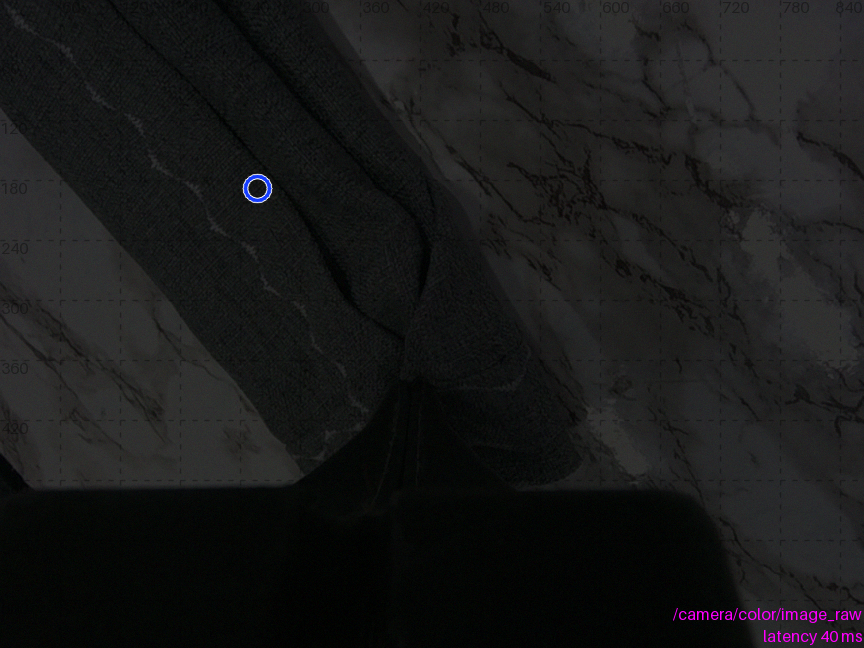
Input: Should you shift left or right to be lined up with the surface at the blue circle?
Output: Going by the photo, left.
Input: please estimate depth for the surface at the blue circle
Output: Close to 0.147 m.
